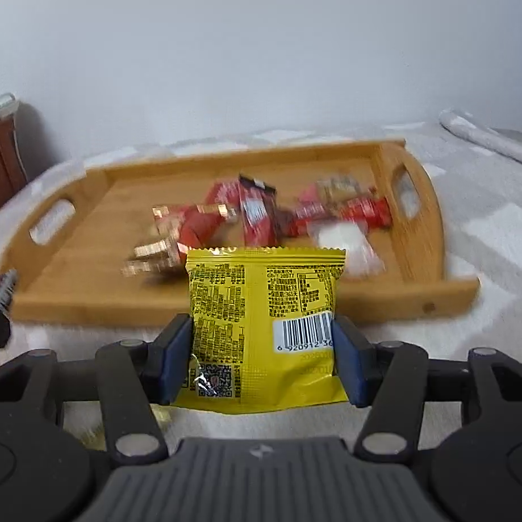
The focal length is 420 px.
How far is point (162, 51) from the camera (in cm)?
63.7
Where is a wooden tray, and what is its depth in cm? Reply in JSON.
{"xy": [70, 278], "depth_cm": 32.4}
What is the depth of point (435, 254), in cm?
25.2
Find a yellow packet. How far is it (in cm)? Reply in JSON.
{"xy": [262, 306], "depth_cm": 13.9}
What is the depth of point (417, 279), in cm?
25.3
